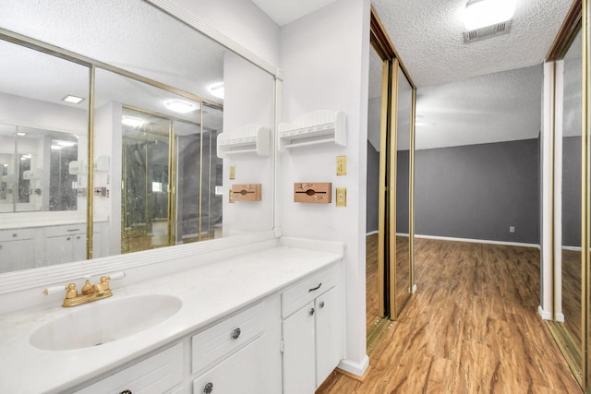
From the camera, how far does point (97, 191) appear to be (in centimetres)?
115

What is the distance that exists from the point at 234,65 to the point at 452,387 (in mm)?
2548

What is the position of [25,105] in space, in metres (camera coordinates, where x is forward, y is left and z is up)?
(0.97, 1.02, 0.35)

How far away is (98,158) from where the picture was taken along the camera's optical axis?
3.79ft

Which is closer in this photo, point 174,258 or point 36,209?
point 36,209

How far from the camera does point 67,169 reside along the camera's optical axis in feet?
3.53

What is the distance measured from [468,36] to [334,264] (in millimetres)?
2206

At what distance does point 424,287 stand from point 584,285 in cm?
188

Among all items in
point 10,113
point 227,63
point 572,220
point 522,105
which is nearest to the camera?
point 10,113

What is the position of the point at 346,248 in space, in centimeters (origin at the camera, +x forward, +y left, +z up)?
(177, -35, -36)

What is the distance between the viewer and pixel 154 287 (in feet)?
3.87

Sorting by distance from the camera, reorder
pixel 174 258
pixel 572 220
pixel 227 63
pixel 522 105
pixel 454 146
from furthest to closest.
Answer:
1. pixel 454 146
2. pixel 522 105
3. pixel 572 220
4. pixel 227 63
5. pixel 174 258

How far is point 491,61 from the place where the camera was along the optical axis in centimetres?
257

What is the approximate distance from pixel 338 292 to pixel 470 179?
20.3ft

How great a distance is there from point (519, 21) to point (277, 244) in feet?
8.40

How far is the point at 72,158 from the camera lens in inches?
42.6

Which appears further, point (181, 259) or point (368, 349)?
point (368, 349)

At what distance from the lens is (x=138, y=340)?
0.74 m

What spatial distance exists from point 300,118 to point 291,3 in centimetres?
83

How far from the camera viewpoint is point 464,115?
4.85 meters

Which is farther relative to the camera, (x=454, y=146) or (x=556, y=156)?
(x=454, y=146)

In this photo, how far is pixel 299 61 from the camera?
2.01 meters

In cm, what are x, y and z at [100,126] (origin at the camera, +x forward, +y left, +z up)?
(116, 88, 31)
